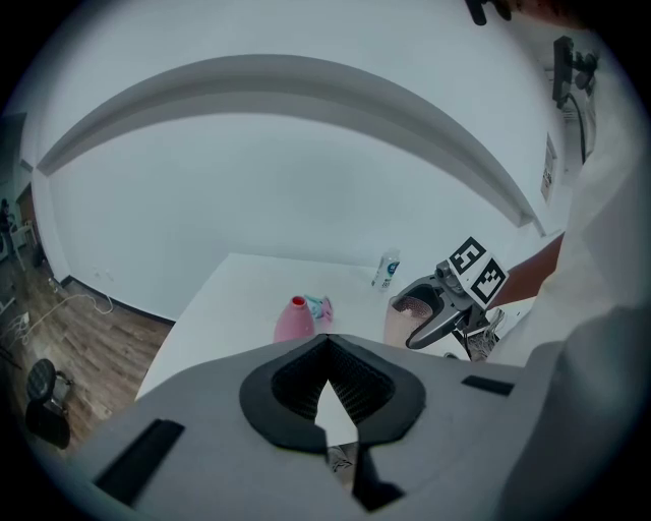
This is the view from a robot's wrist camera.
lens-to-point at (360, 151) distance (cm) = 54.7
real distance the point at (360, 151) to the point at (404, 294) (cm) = 58.5
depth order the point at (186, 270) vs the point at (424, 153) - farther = point at (186, 270)
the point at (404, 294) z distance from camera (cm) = 28.2
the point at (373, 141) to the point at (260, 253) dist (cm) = 71.0
